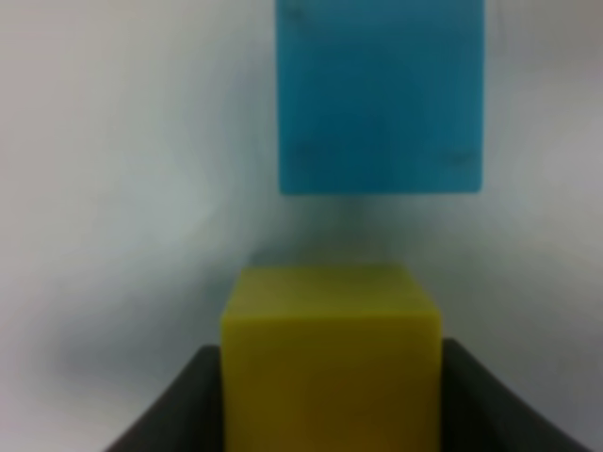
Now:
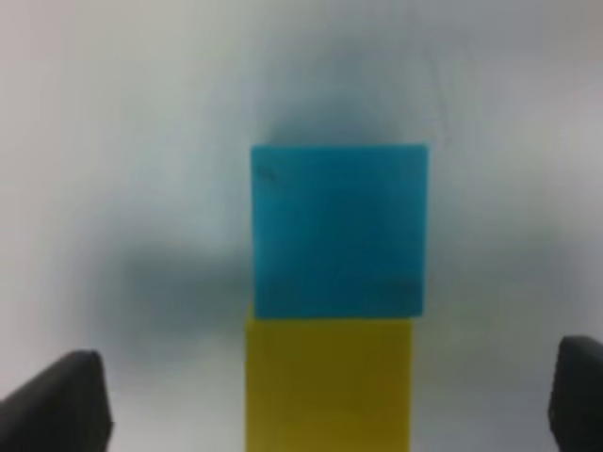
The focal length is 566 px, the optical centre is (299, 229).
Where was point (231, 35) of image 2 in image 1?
out of view
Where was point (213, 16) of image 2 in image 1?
out of view
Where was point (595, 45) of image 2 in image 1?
out of view
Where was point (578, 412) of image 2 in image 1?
on the gripper
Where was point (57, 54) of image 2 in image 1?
out of view
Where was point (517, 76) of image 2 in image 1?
out of view
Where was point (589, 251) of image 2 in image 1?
out of view
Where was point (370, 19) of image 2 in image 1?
out of view
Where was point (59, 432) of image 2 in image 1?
on the gripper
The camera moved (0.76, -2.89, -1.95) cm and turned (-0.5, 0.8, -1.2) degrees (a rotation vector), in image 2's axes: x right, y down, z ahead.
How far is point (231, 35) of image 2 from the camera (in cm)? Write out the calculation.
Same point in image 1: out of view, so can't triangulate
Estimated depth ≈ 16.1 cm
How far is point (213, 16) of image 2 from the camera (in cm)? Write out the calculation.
Same point in image 1: out of view, so can't triangulate
Estimated depth ≈ 16.0 cm
